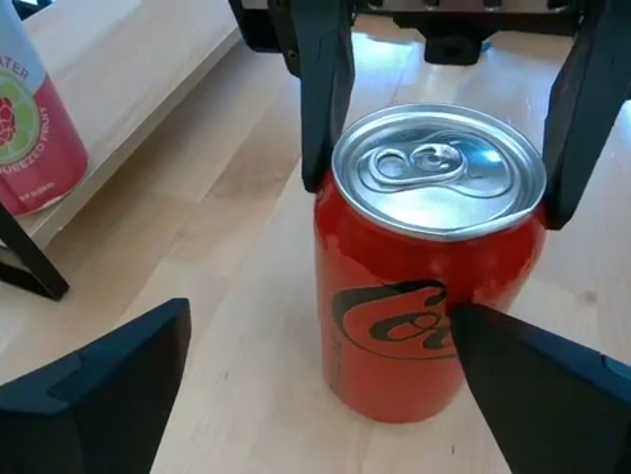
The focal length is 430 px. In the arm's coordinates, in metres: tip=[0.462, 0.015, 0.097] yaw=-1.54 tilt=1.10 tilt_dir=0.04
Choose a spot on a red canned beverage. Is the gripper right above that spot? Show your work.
Red canned beverage: pixel (430, 228)
Going straight down, the gripper lands at: (312, 444)
Gap right in the picture ≈ 0.026 m
Gap up in the picture ≈ 0.012 m
Picture right, in the arm's axes = (cos(yaw), sin(yaw)) = (cos(-1.54), sin(-1.54)) = (0.031, -1.000)
Picture up, in the arm's axes = (-sin(yaw), cos(yaw)) = (1.000, 0.031)
Move = gap right × picture right + gap up × picture up = 0.026 × (0.031, -1.000) + 0.012 × (1.000, 0.031) = (0.013, -0.026) m
Goal = tip + move = (0.462, 0.015) + (0.013, -0.026) = (0.475, -0.011) m
Length of the move = √(0.013² + (-0.026)²) = 0.029 m
Lined up (within 0.02 m)? 0.029 ≥ 0.02, so no
